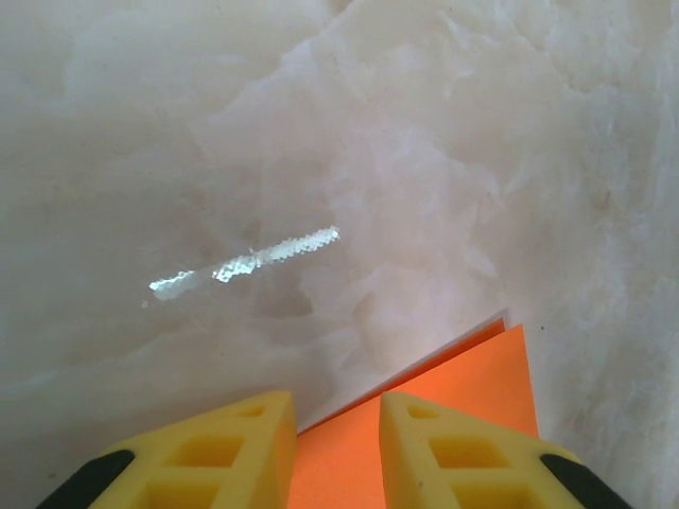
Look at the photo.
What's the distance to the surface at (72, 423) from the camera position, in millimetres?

71 mm.

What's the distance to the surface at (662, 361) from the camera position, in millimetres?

205 mm.

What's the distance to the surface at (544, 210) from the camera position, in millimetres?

151 mm.

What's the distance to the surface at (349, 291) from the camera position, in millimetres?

103 mm.

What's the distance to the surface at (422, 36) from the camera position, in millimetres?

117 mm.

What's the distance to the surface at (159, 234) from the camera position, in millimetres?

79 mm.

